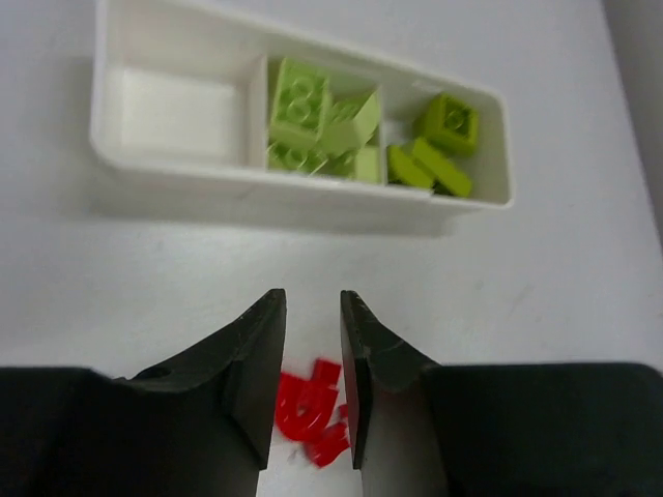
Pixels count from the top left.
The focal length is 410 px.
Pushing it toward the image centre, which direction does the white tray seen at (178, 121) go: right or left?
right
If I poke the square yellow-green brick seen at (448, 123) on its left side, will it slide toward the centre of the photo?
no
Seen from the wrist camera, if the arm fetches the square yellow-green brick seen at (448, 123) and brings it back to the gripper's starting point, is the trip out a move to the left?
no
